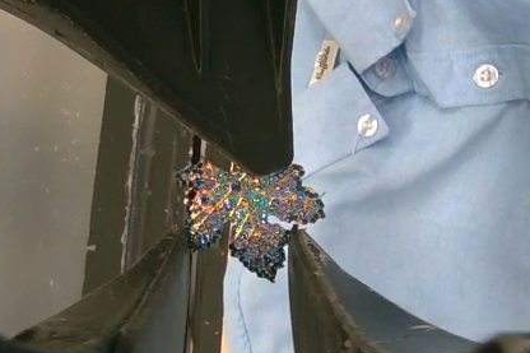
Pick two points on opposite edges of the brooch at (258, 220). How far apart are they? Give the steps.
Real span ~ 3.5 cm
Opposite edges: (188, 216), (310, 223)
Span in the image = sqrt((310 - 188)**2 + (223 - 216)**2) = 122 px
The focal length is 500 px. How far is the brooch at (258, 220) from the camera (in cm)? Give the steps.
Distance = focal length * real span / span in the image = 500 * 3.5 / 122 = 14.3 cm
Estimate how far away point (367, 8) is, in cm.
26.2
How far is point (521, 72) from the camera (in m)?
0.236
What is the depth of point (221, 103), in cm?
12.3
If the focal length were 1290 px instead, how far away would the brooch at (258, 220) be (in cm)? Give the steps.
Distance = focal length * real span / span in the image = 1290 * 3.5 / 122 = 37.0 cm
